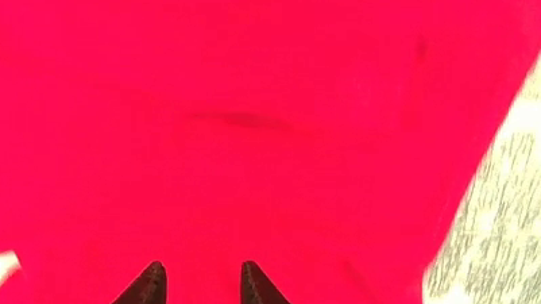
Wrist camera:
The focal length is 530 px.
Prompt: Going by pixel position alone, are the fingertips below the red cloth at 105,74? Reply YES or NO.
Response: YES.

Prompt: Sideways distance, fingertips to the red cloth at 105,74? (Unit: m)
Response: My estimate is 0.042 metres left.

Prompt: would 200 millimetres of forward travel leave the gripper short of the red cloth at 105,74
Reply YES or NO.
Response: NO.

